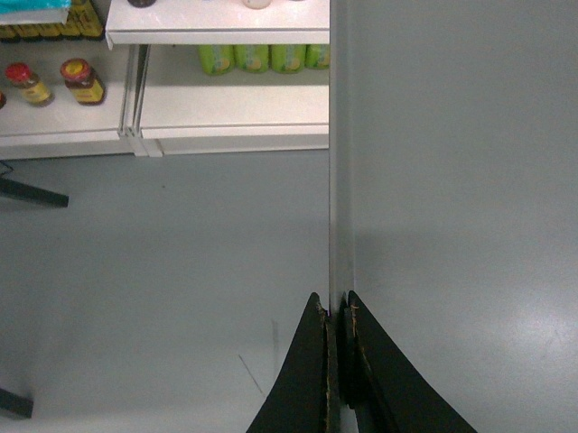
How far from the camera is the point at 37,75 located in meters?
0.939

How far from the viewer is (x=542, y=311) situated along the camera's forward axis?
0.377 ft

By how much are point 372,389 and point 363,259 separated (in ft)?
0.184

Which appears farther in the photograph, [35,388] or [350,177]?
[35,388]

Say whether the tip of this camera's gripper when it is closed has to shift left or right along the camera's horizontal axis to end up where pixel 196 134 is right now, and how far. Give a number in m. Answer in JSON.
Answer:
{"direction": "left", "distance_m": 0.286}

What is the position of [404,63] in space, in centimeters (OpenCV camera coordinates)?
(3.9, -5.9, 13.6)

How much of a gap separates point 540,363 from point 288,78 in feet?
3.477

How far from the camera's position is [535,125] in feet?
0.423

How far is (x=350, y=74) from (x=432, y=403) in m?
0.117

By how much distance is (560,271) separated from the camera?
0.123 metres

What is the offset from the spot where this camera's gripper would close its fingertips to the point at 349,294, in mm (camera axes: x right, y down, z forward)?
(4, -5, -10)

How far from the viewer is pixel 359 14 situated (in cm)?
14.6

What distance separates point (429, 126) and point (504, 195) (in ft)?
0.110

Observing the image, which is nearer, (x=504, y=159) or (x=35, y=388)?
(x=504, y=159)

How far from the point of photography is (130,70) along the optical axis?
40.81 inches

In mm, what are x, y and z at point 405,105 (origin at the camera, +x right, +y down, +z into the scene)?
(38, -42, 130)

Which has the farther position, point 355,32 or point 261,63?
point 261,63

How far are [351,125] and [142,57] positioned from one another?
3.723ft

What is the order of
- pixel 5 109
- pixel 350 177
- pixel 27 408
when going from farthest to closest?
pixel 5 109
pixel 27 408
pixel 350 177

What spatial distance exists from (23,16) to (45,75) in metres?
0.375

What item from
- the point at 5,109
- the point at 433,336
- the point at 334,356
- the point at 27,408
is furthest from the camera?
the point at 5,109

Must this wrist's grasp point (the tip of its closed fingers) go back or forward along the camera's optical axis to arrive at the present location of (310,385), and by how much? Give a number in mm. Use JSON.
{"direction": "back", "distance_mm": 33}

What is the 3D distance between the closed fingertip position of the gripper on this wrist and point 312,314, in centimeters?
1.7

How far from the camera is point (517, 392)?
105 millimetres

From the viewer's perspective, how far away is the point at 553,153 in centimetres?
12.7

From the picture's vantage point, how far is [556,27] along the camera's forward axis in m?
0.145

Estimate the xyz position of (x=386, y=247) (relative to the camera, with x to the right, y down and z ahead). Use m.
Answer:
(0.027, 0.008, 0.116)
